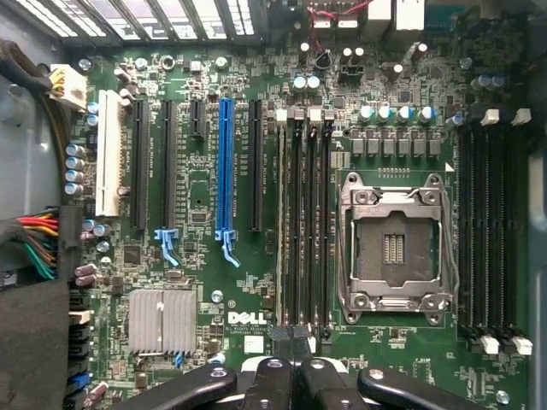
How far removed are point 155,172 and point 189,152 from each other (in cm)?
2.8

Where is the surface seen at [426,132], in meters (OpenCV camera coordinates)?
(0.106, -0.053, 0.232)

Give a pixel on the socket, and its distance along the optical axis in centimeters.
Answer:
(393,247), 23.0 centimeters

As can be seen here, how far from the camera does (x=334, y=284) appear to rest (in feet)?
0.758

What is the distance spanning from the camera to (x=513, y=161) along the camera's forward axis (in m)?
0.227

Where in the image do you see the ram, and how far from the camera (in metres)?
(280, 230), 0.231 metres

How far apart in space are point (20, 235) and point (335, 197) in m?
0.193

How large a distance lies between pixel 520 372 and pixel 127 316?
274 millimetres

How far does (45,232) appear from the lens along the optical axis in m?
0.212

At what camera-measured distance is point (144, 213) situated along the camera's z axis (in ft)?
0.773

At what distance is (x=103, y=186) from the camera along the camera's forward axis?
0.227m

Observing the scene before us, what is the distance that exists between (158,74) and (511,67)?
25.0 centimetres

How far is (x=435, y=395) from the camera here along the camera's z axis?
8.2 centimetres

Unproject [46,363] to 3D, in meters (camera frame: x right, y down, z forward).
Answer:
(-0.132, 0.091, 0.195)

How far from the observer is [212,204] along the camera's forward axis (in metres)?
0.238

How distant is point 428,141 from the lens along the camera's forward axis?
0.745ft
